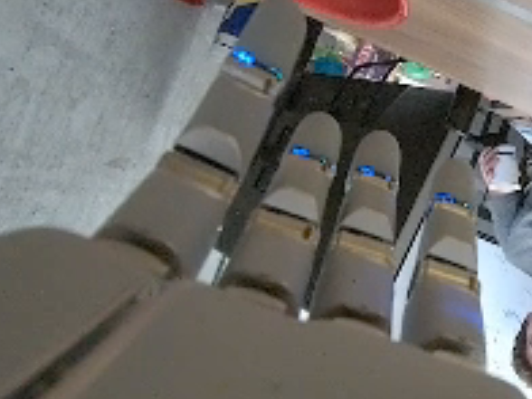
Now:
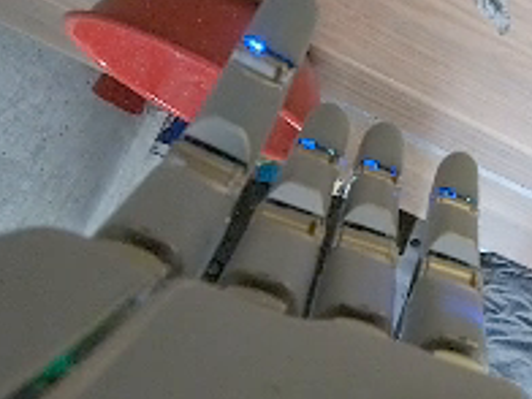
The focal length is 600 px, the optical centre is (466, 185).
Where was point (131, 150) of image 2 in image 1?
[192, 46]
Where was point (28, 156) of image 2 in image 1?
[100, 49]
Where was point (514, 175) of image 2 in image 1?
out of view
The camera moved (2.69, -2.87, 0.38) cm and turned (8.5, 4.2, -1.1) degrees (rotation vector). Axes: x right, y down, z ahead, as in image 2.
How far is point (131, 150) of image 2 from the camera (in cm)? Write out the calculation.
Match in image 1: (192, 46)
Lens distortion: small, but non-square pixels can throw off triangulation
Estimated depth ≈ 126.0 cm
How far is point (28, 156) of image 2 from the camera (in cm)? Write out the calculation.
Match in image 1: (100, 49)
Lens distortion: small, but non-square pixels can throw off triangulation
Estimated depth ≈ 89.7 cm
